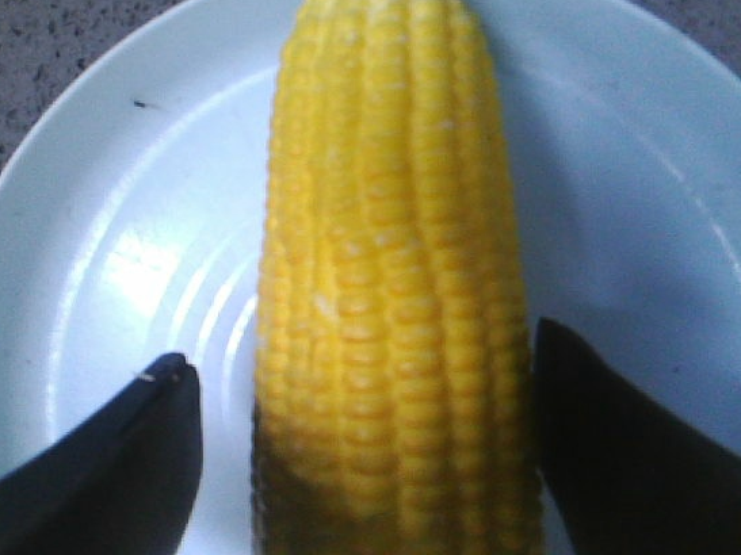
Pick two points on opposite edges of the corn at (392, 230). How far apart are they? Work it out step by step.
Physical size ≈ 4.3 cm
Edge pixels: (266, 230), (516, 230)
Size in pixels = 516 − 266 = 250 px
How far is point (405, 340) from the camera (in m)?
0.100
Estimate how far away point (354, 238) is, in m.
0.104
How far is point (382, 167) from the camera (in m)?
0.104
